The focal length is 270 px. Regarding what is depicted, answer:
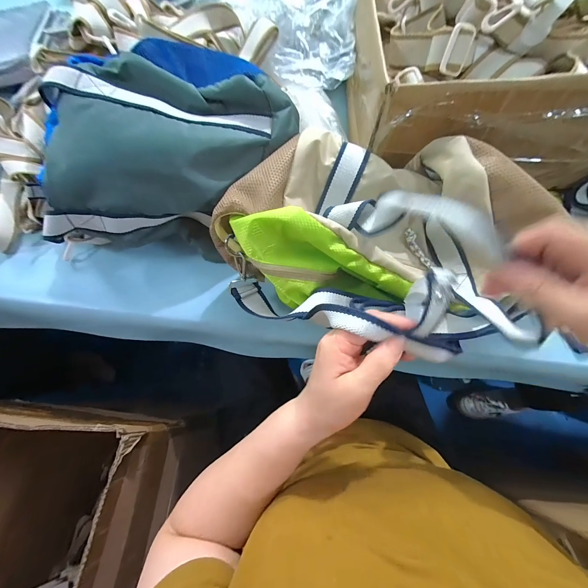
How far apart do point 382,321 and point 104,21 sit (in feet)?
1.888

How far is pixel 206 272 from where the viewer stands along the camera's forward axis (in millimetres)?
431

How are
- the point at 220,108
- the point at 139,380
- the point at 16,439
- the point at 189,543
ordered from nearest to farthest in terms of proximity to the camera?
the point at 189,543
the point at 220,108
the point at 16,439
the point at 139,380

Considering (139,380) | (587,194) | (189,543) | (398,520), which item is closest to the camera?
(398,520)

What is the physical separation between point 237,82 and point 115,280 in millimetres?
348

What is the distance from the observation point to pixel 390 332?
0.690ft

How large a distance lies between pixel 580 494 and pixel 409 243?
99.3cm

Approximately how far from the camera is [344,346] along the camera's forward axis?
214 mm

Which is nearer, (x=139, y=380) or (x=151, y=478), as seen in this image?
(x=151, y=478)

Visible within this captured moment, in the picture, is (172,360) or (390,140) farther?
(172,360)

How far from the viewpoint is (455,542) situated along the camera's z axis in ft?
0.631

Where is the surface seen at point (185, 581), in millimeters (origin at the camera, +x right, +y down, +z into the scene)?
(-85, 224, 207)

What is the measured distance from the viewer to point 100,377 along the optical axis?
910 millimetres

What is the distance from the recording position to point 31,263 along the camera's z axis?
446 mm

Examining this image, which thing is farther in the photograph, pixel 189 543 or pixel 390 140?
pixel 390 140

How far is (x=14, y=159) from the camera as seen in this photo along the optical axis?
1.469 feet

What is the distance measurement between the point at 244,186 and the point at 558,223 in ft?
0.972

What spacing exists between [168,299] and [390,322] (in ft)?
1.154

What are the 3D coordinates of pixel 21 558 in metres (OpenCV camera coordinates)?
(-0.632, 0.615, 0.616)

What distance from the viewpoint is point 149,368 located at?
1.028m

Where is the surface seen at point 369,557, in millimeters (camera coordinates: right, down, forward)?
(54, 189, 191)

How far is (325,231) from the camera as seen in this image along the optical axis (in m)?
0.293

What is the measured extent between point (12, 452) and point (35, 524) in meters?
0.215
